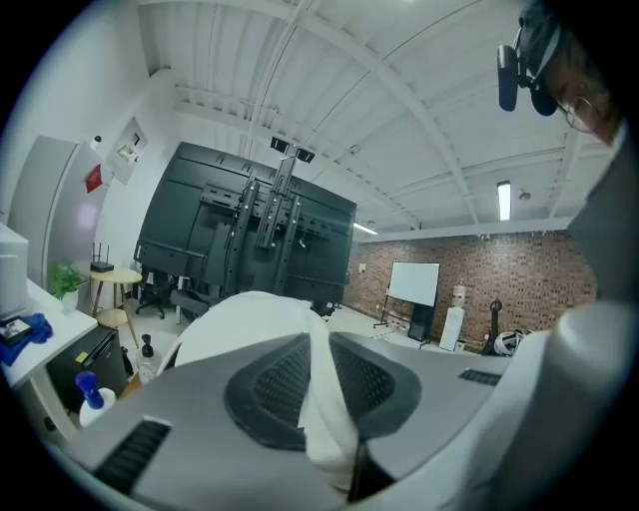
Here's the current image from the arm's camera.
**Question:** Between pixel (316, 153) and pixel (341, 321), what's the distance (meters)?
**Answer:** My estimate is 3.73 meters.

**Question:** From the camera, how far is pixel (357, 161) (meters)?
**Answer:** Somewhere near 2.22 meters.

**Question:** From the camera, how far is pixel (341, 321) (meters)?
**Answer:** 3.63 meters from the camera.

